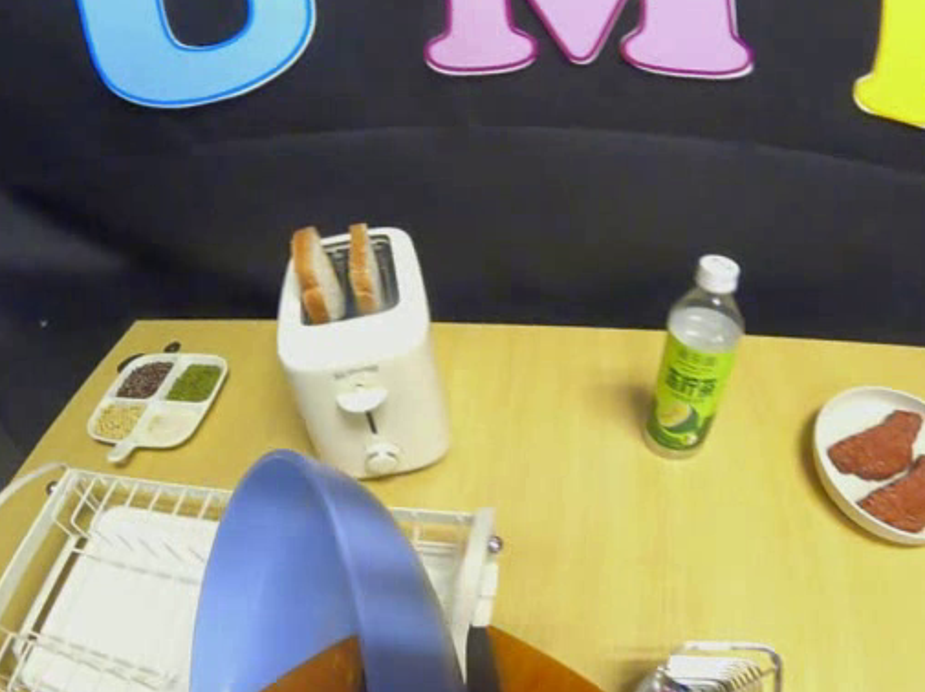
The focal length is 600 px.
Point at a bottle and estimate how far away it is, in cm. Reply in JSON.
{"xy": [704, 317], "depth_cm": 42.4}
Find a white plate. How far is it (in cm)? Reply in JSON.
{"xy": [858, 409], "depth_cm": 51.1}
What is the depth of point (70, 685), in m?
0.374
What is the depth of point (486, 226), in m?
0.689
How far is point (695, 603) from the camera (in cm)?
40.6
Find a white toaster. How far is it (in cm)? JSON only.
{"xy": [361, 368], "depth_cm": 44.1}
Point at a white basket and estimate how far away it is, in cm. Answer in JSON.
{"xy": [77, 643], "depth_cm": 40.3}
